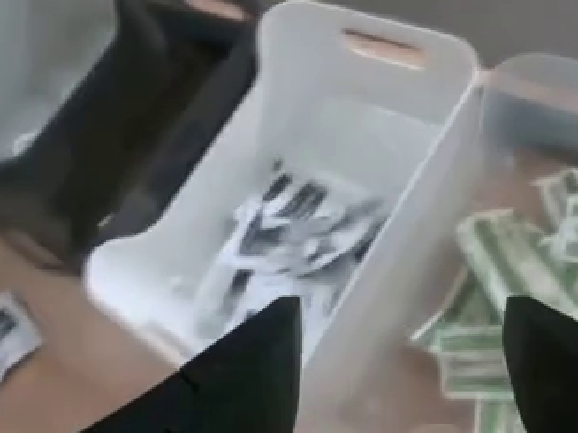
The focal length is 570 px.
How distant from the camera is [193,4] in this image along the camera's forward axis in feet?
1.308

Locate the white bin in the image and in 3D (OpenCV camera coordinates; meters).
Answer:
(310, 204), at (0.014, -0.007, 0.340)

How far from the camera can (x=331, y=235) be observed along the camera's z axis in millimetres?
326

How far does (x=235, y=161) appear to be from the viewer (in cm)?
35.3

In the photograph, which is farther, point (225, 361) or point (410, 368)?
point (410, 368)

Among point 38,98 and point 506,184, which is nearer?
point 506,184

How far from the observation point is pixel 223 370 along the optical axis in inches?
2.98

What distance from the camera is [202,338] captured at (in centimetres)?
33.4

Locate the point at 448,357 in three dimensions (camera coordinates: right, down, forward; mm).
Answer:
(77, 68, 270)

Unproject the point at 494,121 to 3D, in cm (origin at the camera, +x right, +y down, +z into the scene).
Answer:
(10.3, -4.8, 27.7)

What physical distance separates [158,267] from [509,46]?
124.1 cm

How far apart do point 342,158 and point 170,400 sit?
0.981 feet

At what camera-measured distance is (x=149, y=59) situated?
1.471 ft

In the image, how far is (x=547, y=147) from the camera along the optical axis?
0.294 meters

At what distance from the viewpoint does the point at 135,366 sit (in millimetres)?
364

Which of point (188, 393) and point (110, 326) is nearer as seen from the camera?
point (188, 393)

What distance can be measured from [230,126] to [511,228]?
16.8 centimetres

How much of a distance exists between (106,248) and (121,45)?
18.7 centimetres
